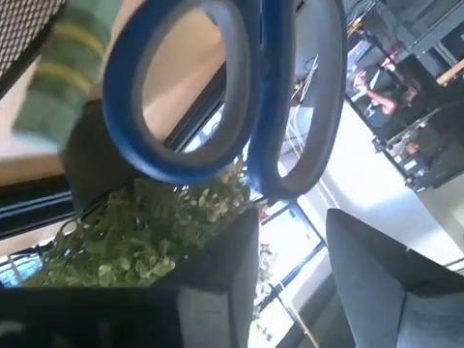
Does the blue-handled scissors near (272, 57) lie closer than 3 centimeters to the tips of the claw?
no
